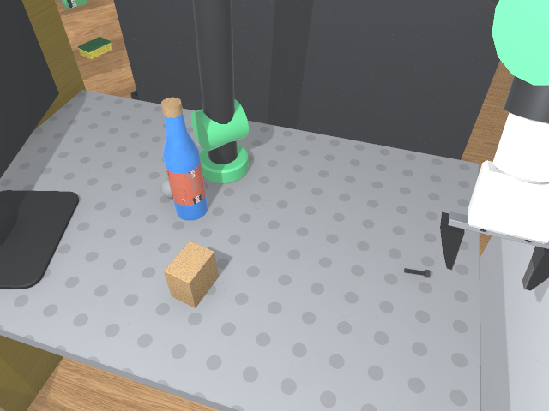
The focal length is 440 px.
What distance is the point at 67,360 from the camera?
128.5 cm

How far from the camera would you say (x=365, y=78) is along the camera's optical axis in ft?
3.678

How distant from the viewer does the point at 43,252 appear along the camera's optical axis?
0.738 meters

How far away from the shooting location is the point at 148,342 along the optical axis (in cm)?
63.4

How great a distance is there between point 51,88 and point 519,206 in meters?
0.866

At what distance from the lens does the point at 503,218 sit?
35.0 cm

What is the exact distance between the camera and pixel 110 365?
2.004ft

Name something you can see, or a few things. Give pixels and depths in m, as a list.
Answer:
- box (191,273): 0.636 m
- bottle (183,163): 0.706 m

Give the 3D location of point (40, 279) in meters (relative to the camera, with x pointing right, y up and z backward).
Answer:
(-0.379, -0.121, -0.707)

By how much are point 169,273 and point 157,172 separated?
0.320 meters

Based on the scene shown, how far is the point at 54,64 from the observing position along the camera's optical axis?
1.012 meters

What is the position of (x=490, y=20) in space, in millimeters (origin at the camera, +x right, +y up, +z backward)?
(464, 398, -943)

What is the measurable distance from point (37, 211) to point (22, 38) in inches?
12.24

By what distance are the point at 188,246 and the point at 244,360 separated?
19.0 cm

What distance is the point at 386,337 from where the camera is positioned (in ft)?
2.097
